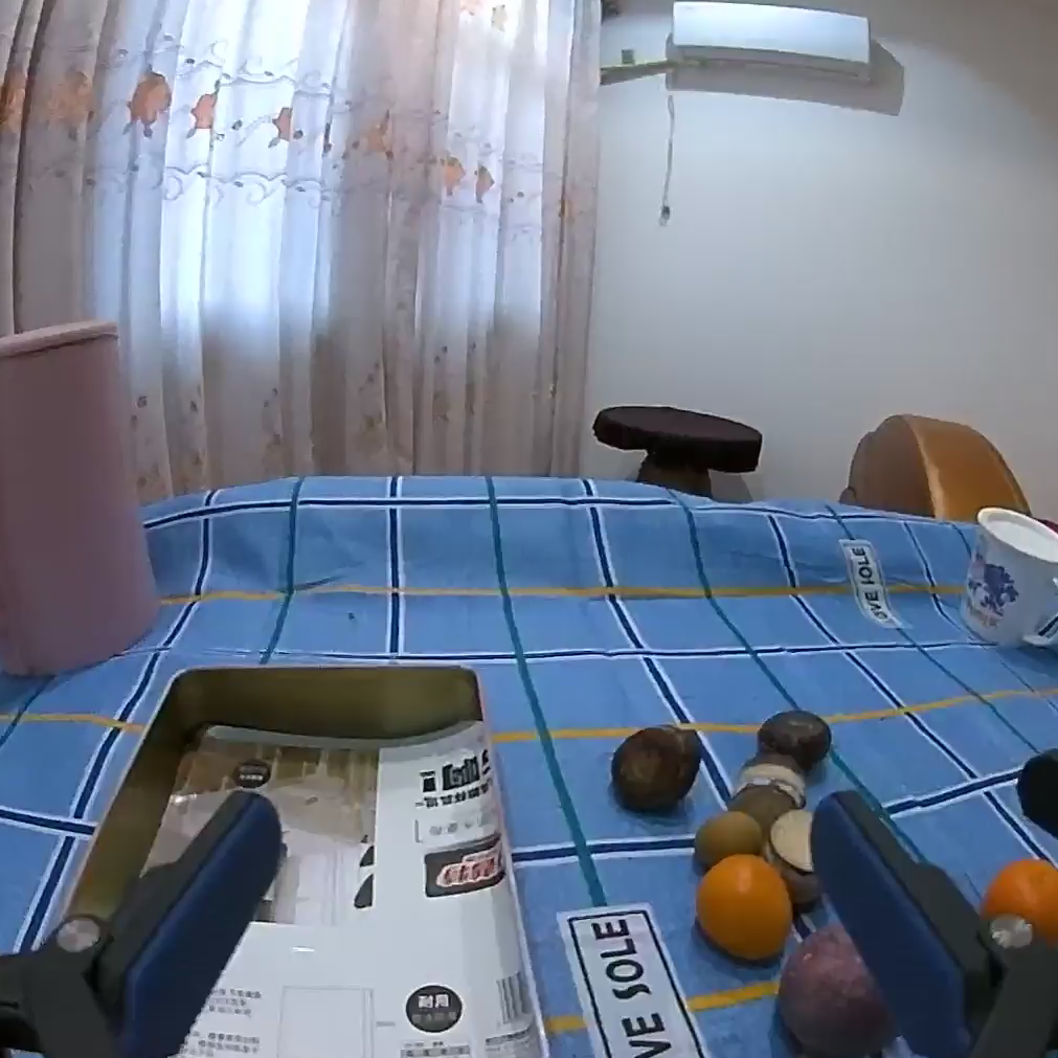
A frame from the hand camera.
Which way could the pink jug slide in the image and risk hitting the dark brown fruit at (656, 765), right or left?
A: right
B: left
A: right
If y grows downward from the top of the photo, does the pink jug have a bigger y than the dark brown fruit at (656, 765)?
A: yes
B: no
B: no
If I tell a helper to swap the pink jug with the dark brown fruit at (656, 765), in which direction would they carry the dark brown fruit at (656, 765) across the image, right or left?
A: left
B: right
A: left
